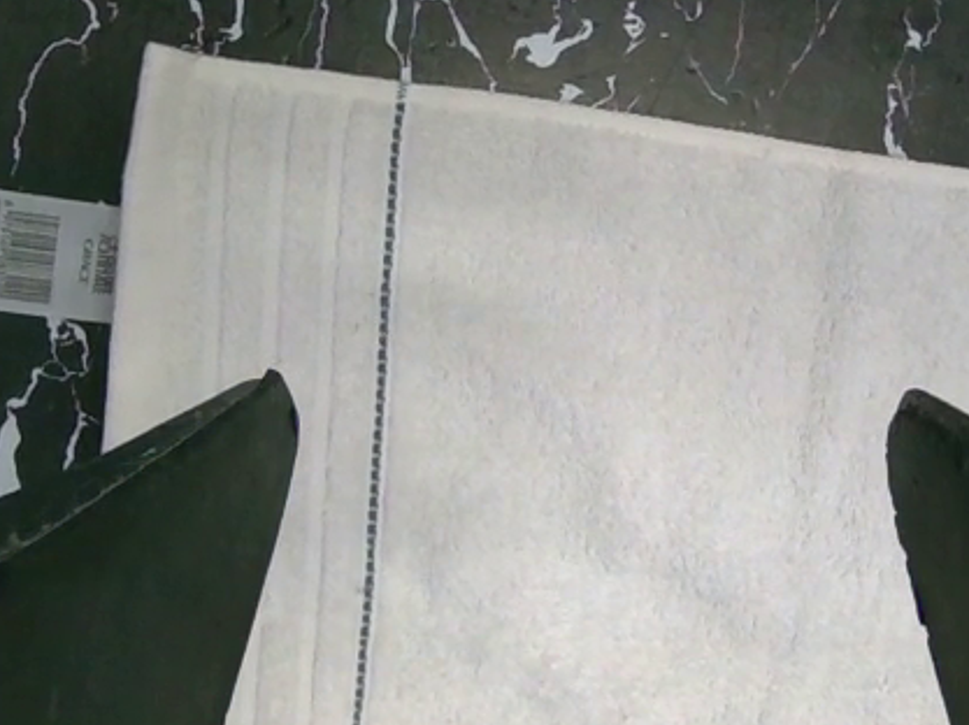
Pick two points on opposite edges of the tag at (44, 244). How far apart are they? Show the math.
Physical size ≈ 2.9 cm
Endpoints: (36, 314), (51, 198)
Size in the image = √((51 - 36)² + (314 - 198)²) = 117 px
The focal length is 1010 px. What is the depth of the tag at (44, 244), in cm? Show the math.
Distance from the camera = focal length · physical size / size in the image = 1010 · 2.9 / 117 = 25.0 cm
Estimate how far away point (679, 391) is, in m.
0.296
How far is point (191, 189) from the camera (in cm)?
25.5
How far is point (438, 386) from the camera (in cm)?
27.7
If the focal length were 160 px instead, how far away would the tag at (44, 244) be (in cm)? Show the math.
Distance from the camera = focal length · physical size / size in the image = 160 · 2.9 / 117 = 4.0 cm
